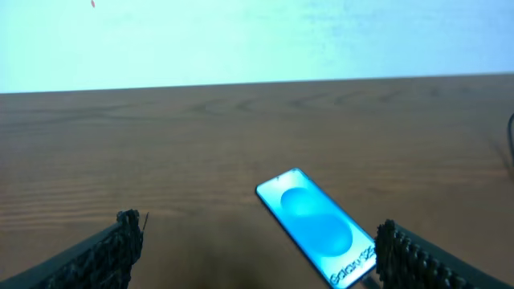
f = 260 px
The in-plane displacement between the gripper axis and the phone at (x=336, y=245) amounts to 3.3in to the right and 5.8in down.
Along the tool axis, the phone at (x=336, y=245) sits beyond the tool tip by 5.3in.
